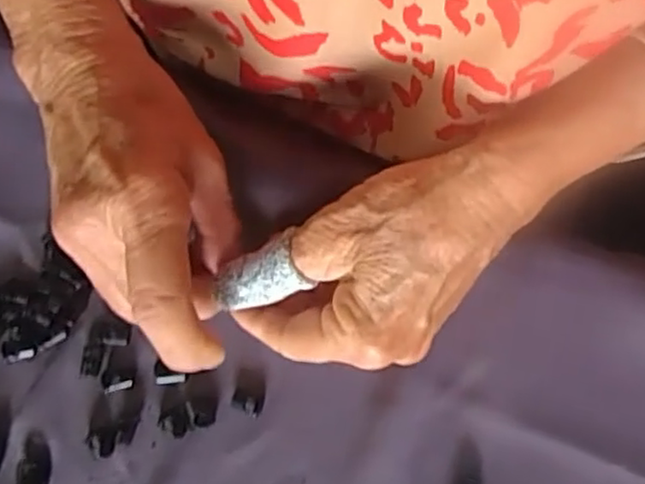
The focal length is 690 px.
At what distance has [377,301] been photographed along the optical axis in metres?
0.25

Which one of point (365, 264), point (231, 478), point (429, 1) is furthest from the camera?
point (231, 478)

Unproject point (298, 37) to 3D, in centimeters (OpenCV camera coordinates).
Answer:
(-1.0, -8.2, 27.5)

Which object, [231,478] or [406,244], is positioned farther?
[231,478]

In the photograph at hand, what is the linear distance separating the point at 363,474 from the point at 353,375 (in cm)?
4.2

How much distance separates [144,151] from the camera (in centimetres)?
24.6

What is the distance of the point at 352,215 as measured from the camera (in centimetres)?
25.4

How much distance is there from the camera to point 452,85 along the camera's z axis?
0.26 metres

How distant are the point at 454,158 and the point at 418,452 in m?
0.14

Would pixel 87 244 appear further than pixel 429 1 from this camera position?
Yes

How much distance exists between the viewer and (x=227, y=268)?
285 millimetres

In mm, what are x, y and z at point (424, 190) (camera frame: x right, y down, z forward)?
(37, -18, 243)

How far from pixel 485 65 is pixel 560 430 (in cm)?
16.5

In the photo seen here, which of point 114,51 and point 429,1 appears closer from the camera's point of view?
point 429,1

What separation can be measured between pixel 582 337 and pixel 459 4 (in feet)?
0.54

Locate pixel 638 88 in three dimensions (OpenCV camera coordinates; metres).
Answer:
(0.114, -0.055, 0.240)

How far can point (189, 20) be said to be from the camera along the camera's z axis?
1.027 ft

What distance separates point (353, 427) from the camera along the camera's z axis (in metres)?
0.30

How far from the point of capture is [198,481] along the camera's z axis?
307 millimetres

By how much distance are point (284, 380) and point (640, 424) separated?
0.523 feet

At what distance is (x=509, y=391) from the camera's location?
0.999 feet

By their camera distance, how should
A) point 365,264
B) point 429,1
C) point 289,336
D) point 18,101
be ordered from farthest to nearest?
point 18,101, point 289,336, point 365,264, point 429,1

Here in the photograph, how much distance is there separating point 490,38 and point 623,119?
0.06 meters
